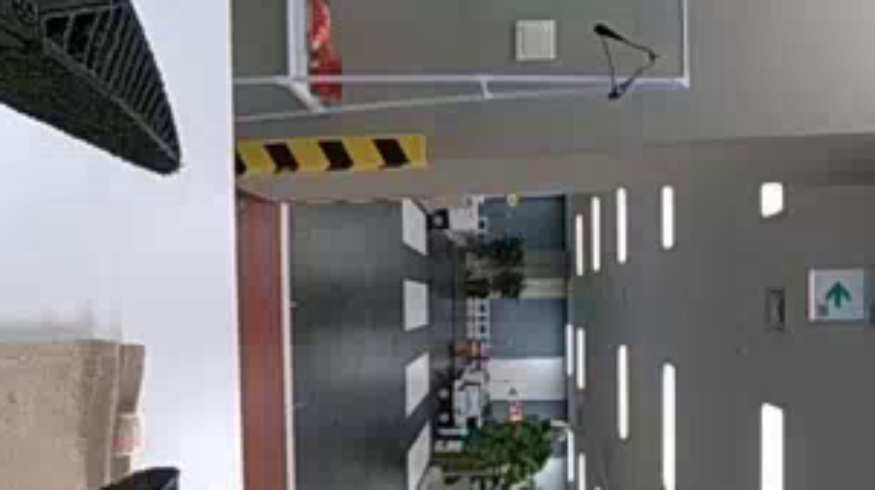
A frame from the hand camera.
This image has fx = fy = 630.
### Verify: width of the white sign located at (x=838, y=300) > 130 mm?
Yes

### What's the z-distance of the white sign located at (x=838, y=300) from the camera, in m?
2.750

